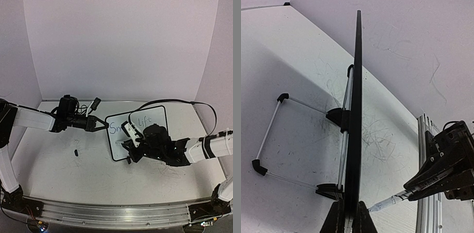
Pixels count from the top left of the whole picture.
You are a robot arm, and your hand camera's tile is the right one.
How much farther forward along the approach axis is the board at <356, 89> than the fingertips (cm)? 3.4 cm
